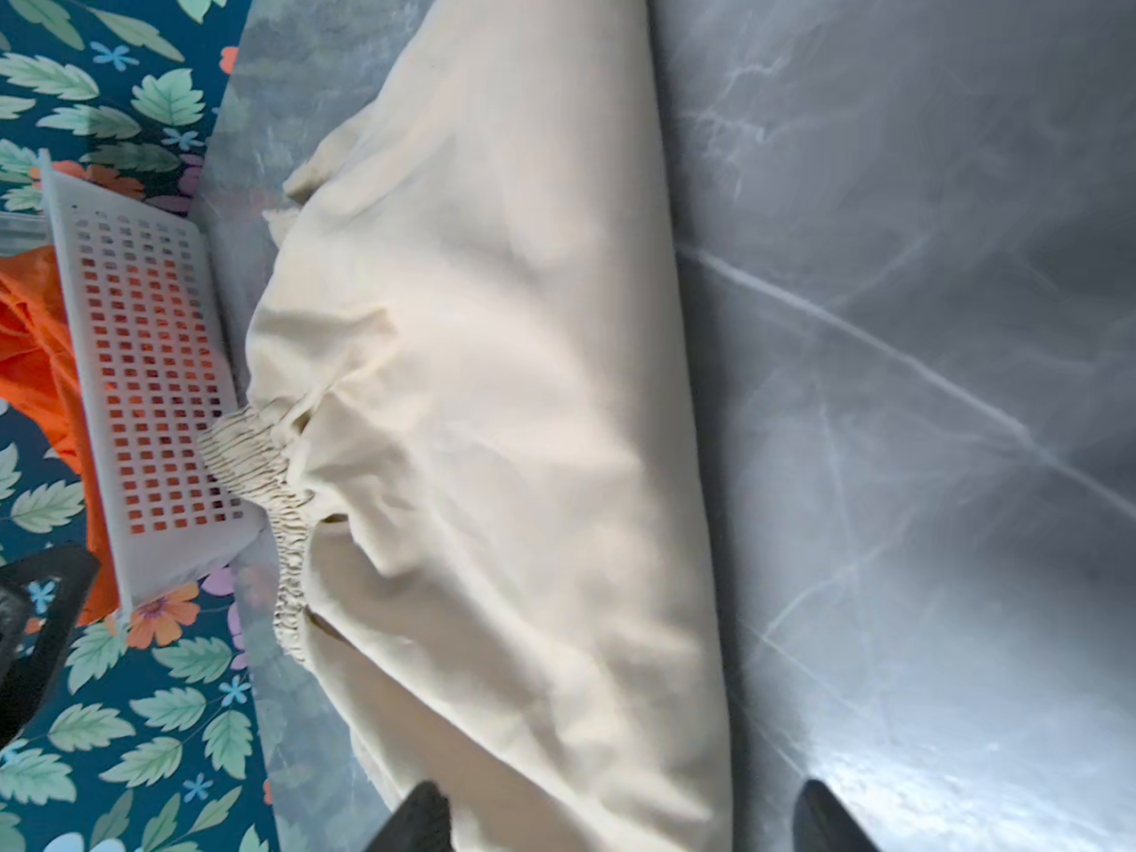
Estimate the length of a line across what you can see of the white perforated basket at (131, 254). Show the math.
Actual size: about 30.3 cm
Edge pixels: (114, 193), (195, 577)
Apparent size = sqrt((195 - 114)^2 + (577 - 193)^2) = 392 px
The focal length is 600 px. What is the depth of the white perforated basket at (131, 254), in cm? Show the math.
Depth = focal length * actual size / apparent size = 600 * 30.3 / 392 = 46.4 cm
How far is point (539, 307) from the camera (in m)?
0.151
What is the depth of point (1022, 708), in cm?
11.4
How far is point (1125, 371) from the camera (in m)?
0.097
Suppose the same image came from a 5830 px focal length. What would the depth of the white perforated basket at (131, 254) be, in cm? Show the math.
Depth = focal length * actual size / apparent size = 5830 * 30.3 / 392 = 450.6 cm
